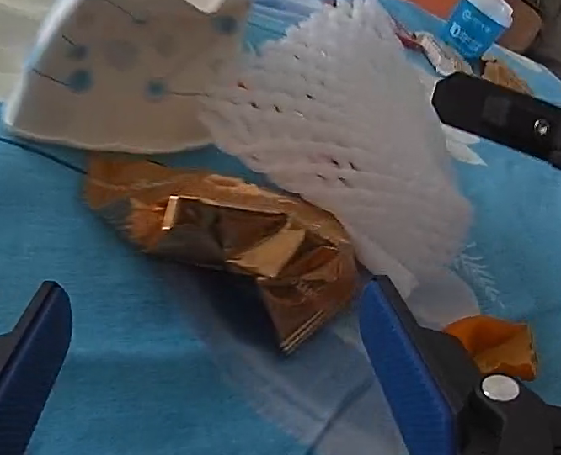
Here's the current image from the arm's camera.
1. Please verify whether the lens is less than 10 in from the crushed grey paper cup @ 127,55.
Yes.
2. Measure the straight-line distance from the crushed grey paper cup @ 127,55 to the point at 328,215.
~3.5 in
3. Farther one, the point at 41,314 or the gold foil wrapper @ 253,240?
The gold foil wrapper @ 253,240 is the farther one.
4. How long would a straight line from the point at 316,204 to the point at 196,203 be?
roughly 2.0 in
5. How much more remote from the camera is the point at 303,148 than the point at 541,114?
Depth difference is 1.1 in.
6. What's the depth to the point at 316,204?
Around 7.3 in.
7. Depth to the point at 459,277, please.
I'd estimate 9.3 in.
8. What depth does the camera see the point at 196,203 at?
Estimated at 6.0 in.
